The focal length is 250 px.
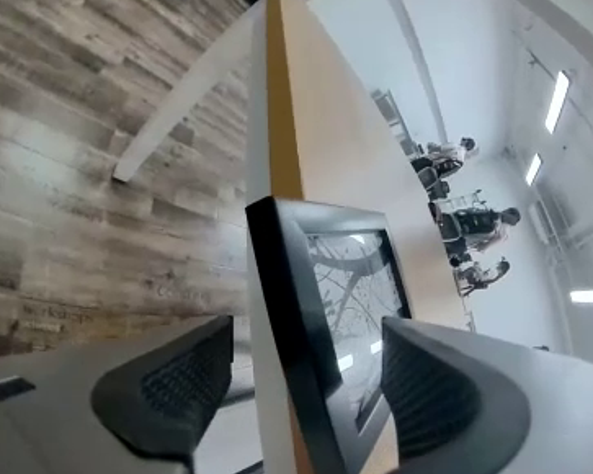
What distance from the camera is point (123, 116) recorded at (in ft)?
2.301

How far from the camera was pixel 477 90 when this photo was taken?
332.5 cm

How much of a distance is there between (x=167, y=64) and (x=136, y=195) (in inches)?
27.68

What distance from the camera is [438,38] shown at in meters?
2.497

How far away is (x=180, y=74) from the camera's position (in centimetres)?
96.1

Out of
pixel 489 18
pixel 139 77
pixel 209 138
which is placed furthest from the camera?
pixel 489 18

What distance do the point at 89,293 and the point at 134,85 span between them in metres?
0.775

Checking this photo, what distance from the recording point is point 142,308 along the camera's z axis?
0.640 m

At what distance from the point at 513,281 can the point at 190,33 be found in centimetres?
677.6

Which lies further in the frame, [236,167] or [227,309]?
[236,167]

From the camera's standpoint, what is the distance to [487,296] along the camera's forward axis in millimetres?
4777

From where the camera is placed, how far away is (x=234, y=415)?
2.408ft

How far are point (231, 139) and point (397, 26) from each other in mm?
3135

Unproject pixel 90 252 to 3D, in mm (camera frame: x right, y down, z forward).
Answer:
(-545, 59, 553)

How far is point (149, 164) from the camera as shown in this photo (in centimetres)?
75.8

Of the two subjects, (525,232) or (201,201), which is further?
(525,232)

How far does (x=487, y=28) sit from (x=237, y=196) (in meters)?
4.203

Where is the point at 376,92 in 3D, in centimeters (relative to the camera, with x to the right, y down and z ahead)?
(137.1, -241.5, 359.7)

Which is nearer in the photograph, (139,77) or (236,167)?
(139,77)

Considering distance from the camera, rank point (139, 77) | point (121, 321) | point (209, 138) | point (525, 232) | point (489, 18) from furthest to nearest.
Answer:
point (525, 232)
point (489, 18)
point (209, 138)
point (139, 77)
point (121, 321)

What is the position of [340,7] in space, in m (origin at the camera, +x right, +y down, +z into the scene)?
(0.548, -2.787, 2.216)

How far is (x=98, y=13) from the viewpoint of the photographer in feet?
2.019

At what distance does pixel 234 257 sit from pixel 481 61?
4.605 metres
